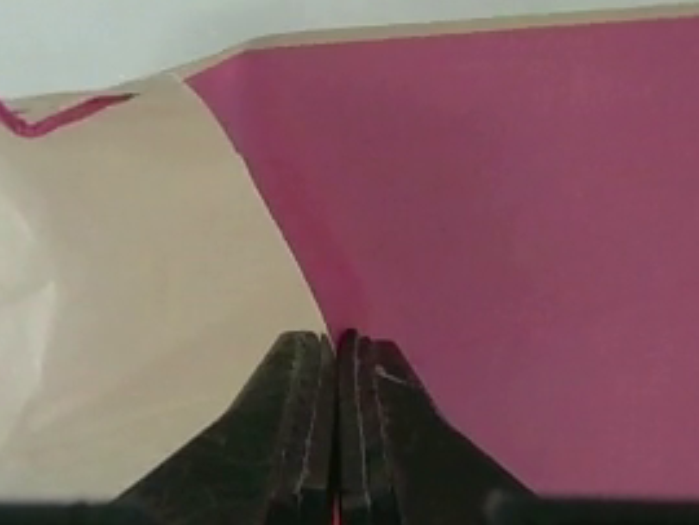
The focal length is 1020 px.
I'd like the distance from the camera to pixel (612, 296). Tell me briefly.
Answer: It's about 172 mm away.
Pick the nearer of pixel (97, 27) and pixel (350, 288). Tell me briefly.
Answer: Pixel (350, 288) is nearer.
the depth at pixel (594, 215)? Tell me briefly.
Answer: Roughly 168 mm from the viewpoint.
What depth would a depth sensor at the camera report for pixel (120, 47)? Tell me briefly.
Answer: Roughly 616 mm from the viewpoint.
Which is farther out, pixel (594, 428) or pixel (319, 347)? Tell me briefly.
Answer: Pixel (594, 428) is the farther one.
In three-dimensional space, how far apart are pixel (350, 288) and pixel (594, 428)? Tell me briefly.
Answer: Around 54 mm, point to point.
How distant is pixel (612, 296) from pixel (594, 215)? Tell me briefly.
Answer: I get 14 mm.
